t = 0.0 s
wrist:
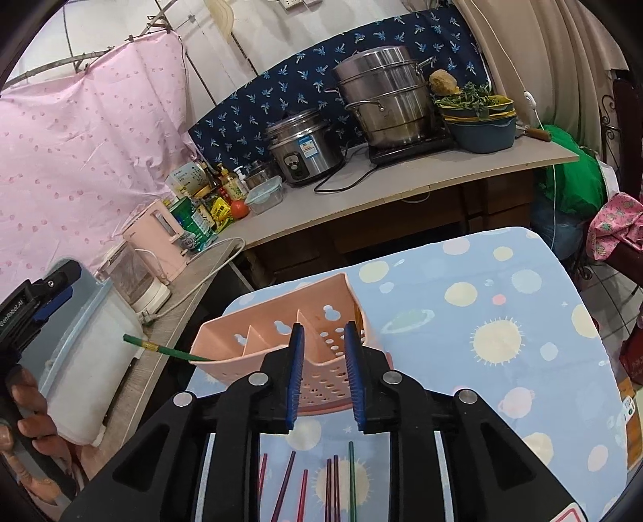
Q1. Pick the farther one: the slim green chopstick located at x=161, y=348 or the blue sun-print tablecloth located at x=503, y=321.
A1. the blue sun-print tablecloth

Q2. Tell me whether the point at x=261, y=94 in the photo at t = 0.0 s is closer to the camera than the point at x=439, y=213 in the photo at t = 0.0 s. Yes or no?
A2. no

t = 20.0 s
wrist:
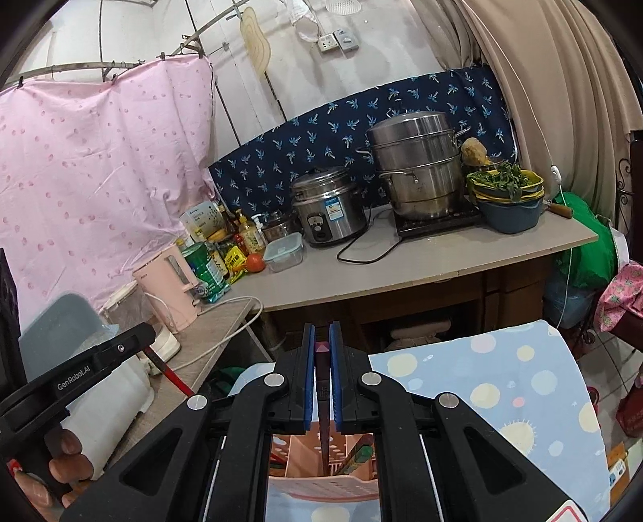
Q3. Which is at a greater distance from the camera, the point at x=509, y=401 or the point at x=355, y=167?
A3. the point at x=355, y=167

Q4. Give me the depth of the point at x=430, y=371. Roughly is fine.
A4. around 36cm

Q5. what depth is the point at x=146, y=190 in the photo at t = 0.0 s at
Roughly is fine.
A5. around 82cm

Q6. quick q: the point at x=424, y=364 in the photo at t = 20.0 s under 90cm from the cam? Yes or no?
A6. yes

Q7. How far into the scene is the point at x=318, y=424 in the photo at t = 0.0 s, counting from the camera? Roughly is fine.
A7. around 26cm

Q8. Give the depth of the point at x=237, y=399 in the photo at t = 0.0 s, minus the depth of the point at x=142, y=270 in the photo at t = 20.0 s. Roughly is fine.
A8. -53cm

